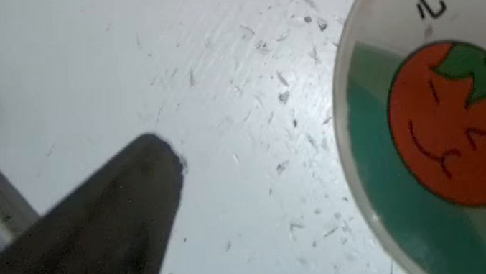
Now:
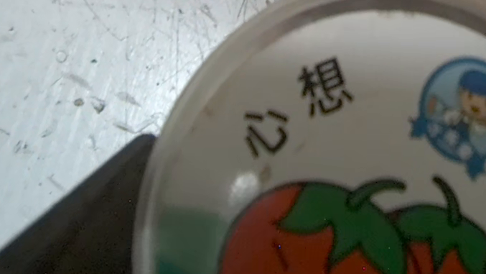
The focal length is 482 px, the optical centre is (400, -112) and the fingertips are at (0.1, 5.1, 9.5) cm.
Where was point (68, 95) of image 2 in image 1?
[300, 12]
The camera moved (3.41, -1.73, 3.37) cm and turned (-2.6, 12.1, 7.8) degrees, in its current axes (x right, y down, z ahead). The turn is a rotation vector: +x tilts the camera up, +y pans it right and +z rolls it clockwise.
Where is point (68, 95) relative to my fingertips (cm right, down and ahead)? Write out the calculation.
In image 1: (300, 12)
Lens distortion: small
Without the rotation = (300, 12) rotated by (2.6, -12.1, -7.8) degrees = (207, 16)
Shift in x = 207 - 68 = 139 px
Pixels from centre = 207 - 400 = -193 px
Depth = (focal length · move right - pixels from centre · move ahead) / shift = (482 · 3.41 - (-193) · 3.37) / 139 = (1643.62 - (-650.41)) / 139 = 2294.03 / 139 = 16.5 cm
Right of the camera ≈ -11.4 cm
Down from the camera ≈ 6.6 cm
From the fingertips = (right, down, depth) - fingertips = (-11.4, 6.6, 16.5) - (0.1, 5.1, 9.5) = (-11.5, 1.5, 7.0) cm
Would closing now pinch that exact spot? no
